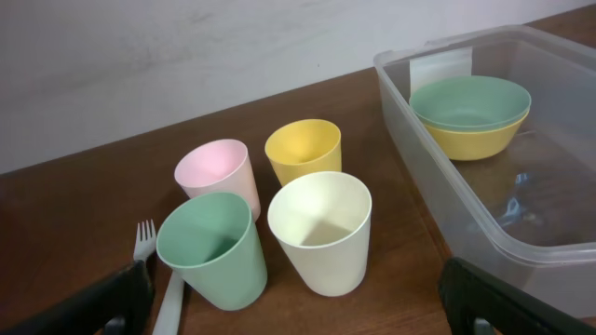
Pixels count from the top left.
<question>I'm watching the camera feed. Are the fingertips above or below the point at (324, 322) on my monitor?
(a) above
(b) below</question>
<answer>(a) above</answer>
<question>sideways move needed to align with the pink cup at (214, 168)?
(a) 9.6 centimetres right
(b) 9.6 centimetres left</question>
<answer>(b) 9.6 centimetres left</answer>
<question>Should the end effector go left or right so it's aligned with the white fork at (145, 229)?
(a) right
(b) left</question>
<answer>(b) left</answer>
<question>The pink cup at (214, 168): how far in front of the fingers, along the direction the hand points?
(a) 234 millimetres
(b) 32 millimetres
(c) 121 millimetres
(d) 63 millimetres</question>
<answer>(a) 234 millimetres</answer>
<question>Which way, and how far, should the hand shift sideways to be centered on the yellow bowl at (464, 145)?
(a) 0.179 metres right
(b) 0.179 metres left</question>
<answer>(a) 0.179 metres right</answer>
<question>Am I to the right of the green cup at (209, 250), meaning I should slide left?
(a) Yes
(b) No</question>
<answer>(a) Yes</answer>
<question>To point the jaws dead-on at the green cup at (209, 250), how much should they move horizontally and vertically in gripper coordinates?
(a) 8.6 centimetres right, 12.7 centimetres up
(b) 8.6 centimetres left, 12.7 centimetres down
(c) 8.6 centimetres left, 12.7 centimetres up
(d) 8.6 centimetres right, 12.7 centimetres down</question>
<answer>(b) 8.6 centimetres left, 12.7 centimetres down</answer>
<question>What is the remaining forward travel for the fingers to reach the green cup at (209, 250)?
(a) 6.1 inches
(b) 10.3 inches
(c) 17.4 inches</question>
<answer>(a) 6.1 inches</answer>
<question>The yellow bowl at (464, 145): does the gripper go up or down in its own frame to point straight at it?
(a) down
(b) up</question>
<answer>(a) down</answer>
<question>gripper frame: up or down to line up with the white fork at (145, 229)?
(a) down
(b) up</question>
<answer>(a) down</answer>
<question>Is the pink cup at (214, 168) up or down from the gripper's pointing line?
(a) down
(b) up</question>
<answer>(a) down</answer>
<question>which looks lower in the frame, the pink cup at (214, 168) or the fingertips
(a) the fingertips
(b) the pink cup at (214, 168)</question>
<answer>(a) the fingertips</answer>
